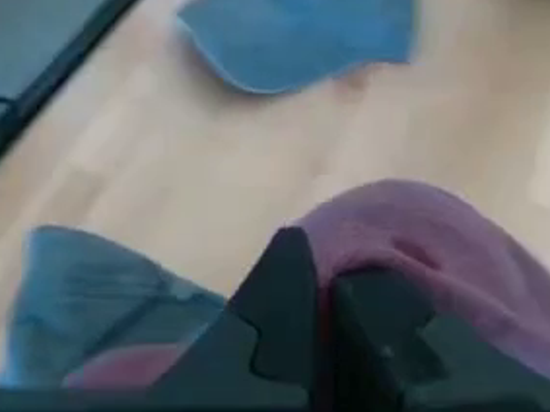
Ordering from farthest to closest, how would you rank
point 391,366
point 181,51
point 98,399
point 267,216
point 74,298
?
1. point 181,51
2. point 267,216
3. point 74,298
4. point 391,366
5. point 98,399

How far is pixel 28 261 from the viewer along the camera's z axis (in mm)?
397

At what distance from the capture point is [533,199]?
18.42 inches

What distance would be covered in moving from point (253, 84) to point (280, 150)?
0.061 metres

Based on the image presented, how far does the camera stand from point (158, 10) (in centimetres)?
59.2

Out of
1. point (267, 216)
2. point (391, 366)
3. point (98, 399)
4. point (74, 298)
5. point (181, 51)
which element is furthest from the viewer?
point (181, 51)

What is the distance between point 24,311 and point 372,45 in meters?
0.342

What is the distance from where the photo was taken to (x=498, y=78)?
1.733 ft

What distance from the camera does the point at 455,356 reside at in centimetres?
6.7

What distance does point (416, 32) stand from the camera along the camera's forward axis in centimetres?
53.9

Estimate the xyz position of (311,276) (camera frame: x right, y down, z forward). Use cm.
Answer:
(0.5, 0.9, 8.5)

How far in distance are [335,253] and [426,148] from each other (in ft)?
1.373

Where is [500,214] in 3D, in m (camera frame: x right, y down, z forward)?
(0.160, 0.005, 0.464)

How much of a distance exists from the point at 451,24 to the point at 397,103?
0.106 meters

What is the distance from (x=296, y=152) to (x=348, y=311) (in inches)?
16.70

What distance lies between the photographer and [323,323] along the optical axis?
0.283 ft

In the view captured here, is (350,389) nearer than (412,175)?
Yes

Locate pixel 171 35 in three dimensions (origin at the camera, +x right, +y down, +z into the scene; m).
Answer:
(-0.096, -0.157, 0.573)

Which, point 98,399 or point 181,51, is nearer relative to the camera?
point 98,399

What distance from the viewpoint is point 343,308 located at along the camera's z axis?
0.262 feet

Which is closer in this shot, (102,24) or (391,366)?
(391,366)

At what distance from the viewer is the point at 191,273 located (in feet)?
1.472
